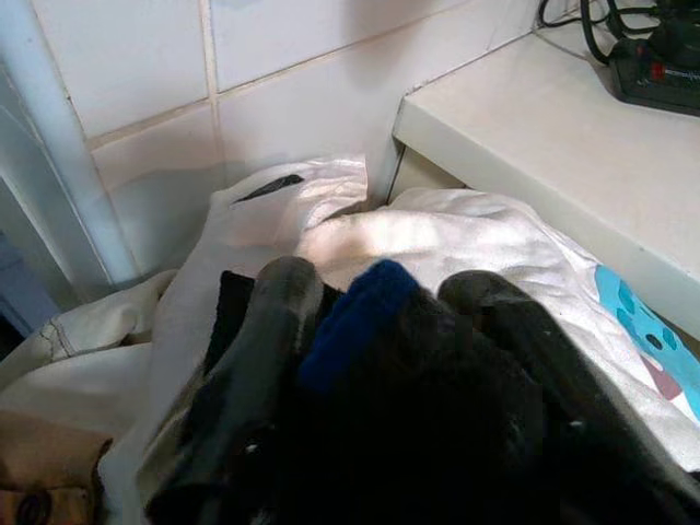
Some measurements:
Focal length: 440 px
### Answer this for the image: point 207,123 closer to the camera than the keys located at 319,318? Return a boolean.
Not in view.

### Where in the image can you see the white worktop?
569,153

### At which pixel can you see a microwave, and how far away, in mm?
Not visible.

